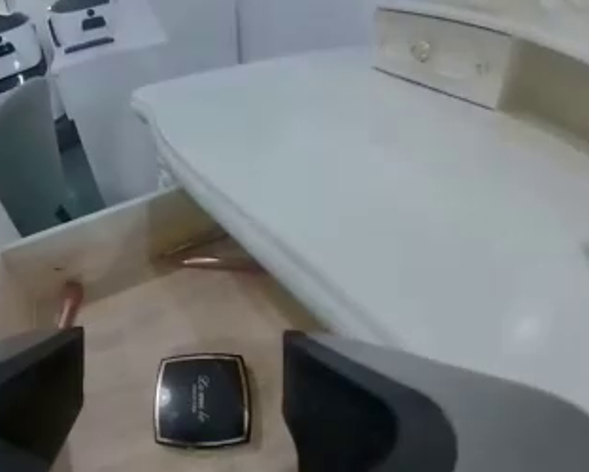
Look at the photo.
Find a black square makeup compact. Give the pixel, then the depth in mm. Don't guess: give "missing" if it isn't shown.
[204, 401], 187 mm
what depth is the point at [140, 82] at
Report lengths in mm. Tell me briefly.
About 688 mm from the camera.
